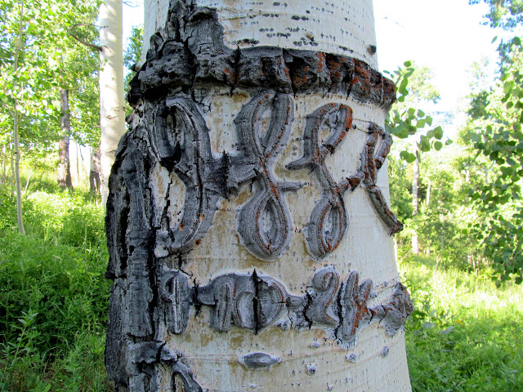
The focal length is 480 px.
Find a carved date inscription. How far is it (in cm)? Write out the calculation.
Pixel: (285, 306)
Endpoints: (163, 299), (410, 309)
Size in the image = sqrt((410 - 163)**2 + (309 - 299)**2) = 247 px
Real size ~ 26.4 cm
Depth = focal length * real size / size in the image = 480 * 26.4 / 247 = 51.3 cm
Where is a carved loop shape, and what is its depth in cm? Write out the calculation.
Pixel: (269, 192)
Endpoints: (265, 92), (265, 259)
Size in the image = 259 - 92 = 167 px
Real size ~ 17.7 cm
Depth = focal length * real size / size in the image = 480 * 17.7 / 167 = 50.9 cm
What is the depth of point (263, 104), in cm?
50.9
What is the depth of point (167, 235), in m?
0.513
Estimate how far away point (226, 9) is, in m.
0.514
